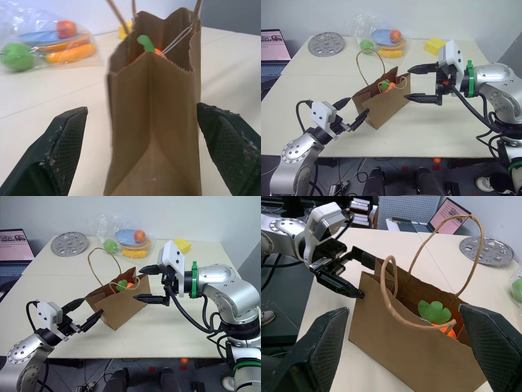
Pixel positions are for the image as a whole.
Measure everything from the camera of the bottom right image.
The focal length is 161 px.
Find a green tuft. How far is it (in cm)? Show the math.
Pixel: (434, 311)
Endpoints: (418, 311), (450, 313)
Size in the image = √((450 − 418)² + (313 − 311)²) = 32 px
Actual size ≈ 5.1 cm
Depth = focal length × actual size / size in the image = 161 × 5.1 / 32 = 25.7 cm
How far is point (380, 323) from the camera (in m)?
0.241
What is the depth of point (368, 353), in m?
0.303
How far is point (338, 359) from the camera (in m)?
0.083
